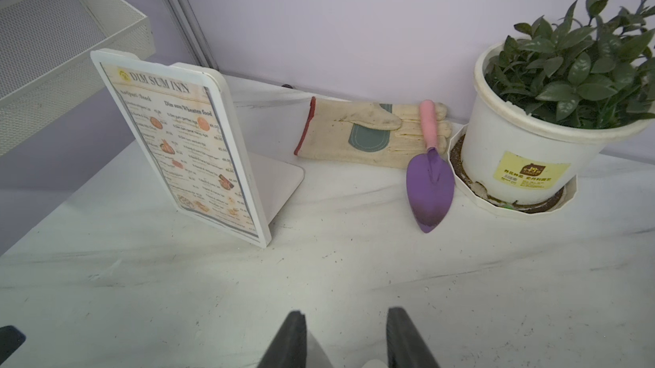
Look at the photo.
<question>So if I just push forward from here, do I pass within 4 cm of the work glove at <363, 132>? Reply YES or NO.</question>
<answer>NO</answer>
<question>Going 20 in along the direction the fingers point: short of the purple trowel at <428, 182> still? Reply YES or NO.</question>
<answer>NO</answer>
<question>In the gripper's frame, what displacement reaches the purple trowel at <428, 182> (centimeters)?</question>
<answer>11.2 cm right / 8.4 cm down / 25.3 cm forward</answer>
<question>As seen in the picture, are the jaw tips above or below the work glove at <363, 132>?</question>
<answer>below</answer>
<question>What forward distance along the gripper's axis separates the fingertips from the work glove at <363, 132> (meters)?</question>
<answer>0.375 m</answer>
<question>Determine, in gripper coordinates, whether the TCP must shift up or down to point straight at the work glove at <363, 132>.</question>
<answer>down</answer>
